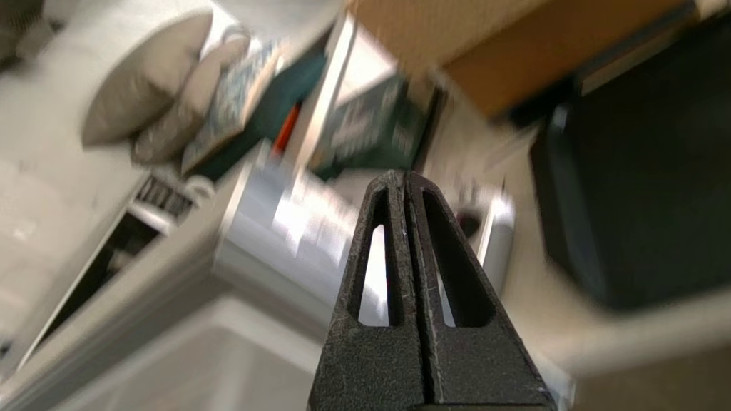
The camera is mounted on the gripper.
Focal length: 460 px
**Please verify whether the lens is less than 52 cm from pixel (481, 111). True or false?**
False.

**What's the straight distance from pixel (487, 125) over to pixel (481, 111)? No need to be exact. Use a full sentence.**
The segment joining pixel (487, 125) and pixel (481, 111) has a length of 3 cm.

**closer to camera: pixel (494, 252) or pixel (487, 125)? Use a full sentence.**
Out of pixel (494, 252) and pixel (487, 125), closest to the camera is pixel (494, 252).

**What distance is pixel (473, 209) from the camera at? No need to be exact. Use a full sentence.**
The photo places pixel (473, 209) at a depth of 58 cm.

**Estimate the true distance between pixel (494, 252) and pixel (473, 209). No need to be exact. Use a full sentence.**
The actual distance between pixel (494, 252) and pixel (473, 209) is close to 7 cm.

